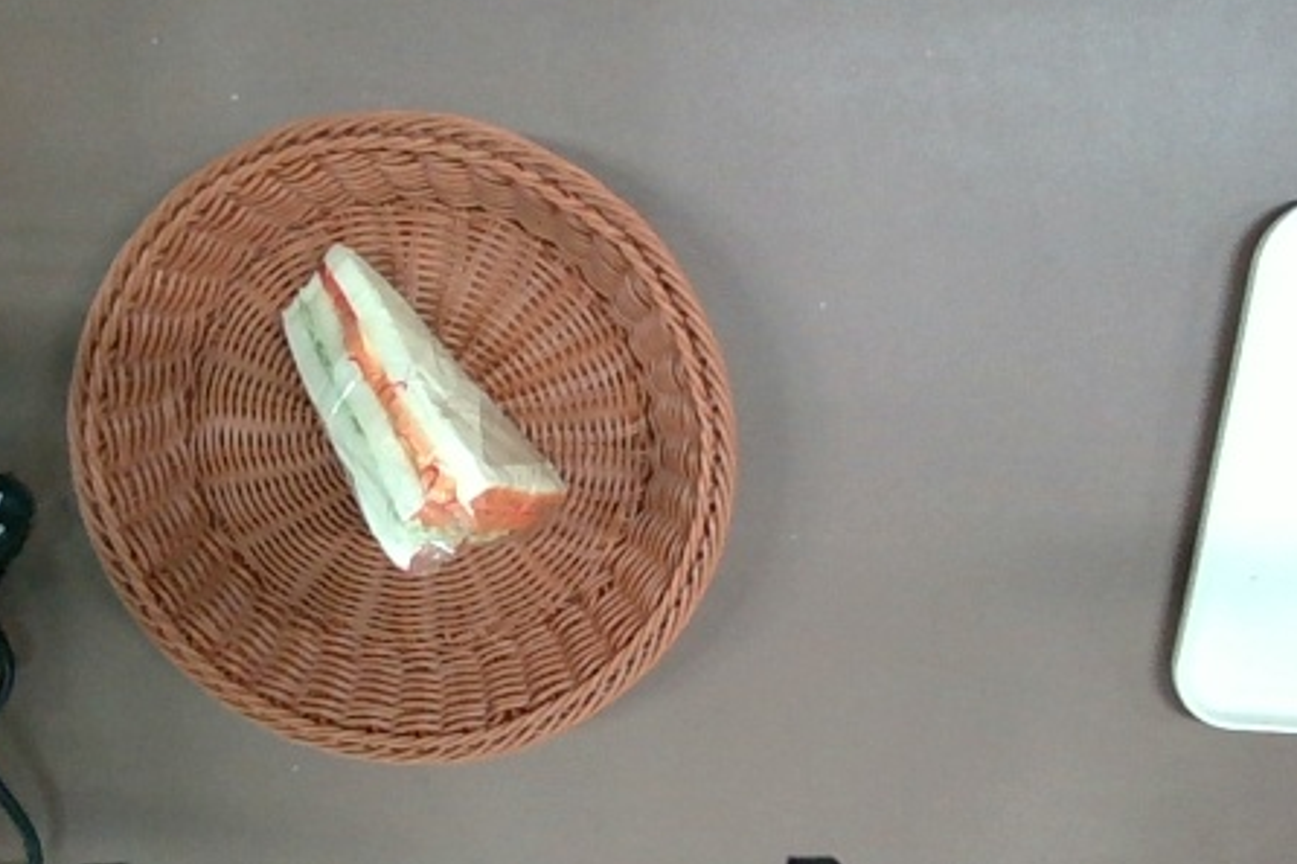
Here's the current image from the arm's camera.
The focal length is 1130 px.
Q: To pick up the triangular white-bread sandwich, how wide is it across? Report lengths in centimetres. Format: JSON
A: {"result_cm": 6.4}
Q: The triangular white-bread sandwich and the basket near (242, 557): which is further from the camera? Format: JSON
A: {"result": "basket"}
Q: Measure the width of the basket near (242, 557) from the image. Report lengths in centimetres. Format: JSON
A: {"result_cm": 29.0}
Q: Can you estimate how far the basket near (242, 557) is from the triangular white-bread sandwich near (449, 475)? Report lengths in centimetres. Format: JSON
A: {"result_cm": 14.0}
